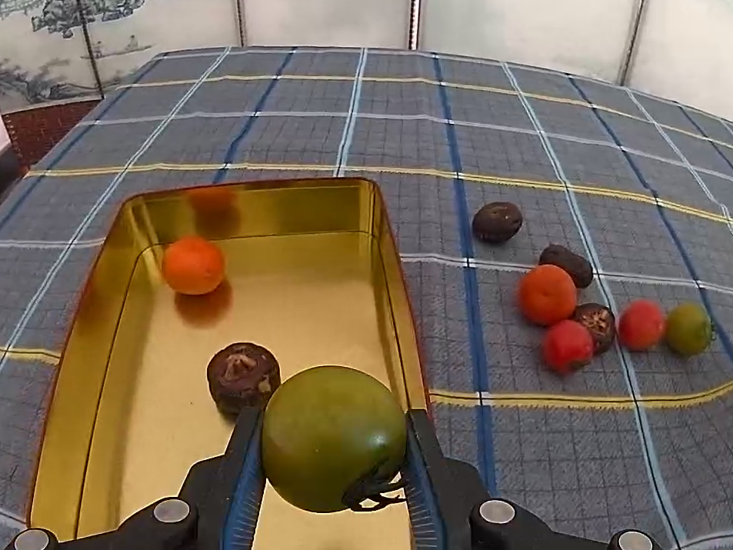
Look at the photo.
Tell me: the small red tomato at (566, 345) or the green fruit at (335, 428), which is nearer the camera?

the green fruit

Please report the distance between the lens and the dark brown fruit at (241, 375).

about 23.5 centimetres

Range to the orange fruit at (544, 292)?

about 26.8 centimetres

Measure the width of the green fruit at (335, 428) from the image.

about 3.4 centimetres

